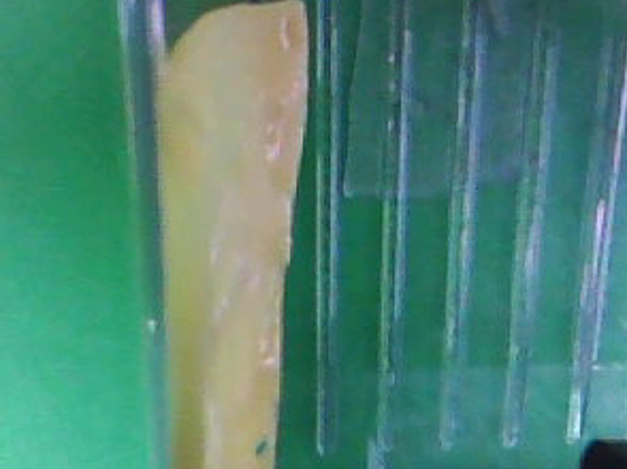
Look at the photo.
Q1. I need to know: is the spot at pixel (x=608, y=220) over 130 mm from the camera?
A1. Yes

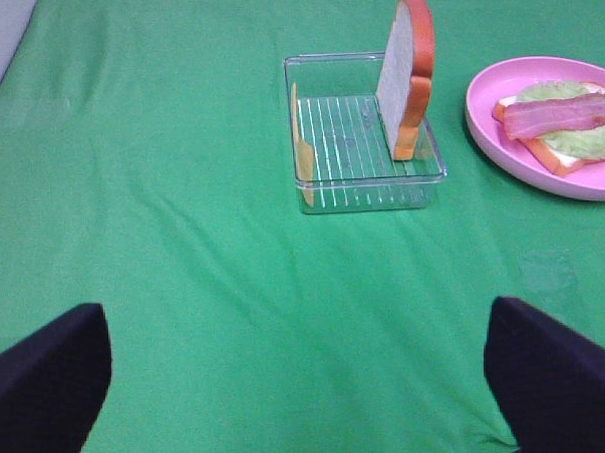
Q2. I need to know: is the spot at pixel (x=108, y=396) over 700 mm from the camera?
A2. No

